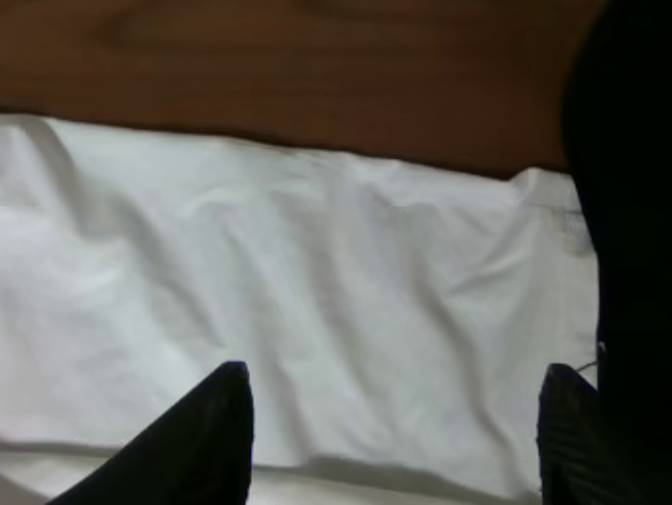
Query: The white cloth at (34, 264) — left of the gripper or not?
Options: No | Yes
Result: Yes
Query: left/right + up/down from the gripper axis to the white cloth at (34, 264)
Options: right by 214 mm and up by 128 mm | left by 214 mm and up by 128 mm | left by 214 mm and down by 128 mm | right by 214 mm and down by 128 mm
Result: left by 214 mm and down by 128 mm
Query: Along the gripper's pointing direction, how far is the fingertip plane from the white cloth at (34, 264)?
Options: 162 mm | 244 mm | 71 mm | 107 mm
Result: 244 mm
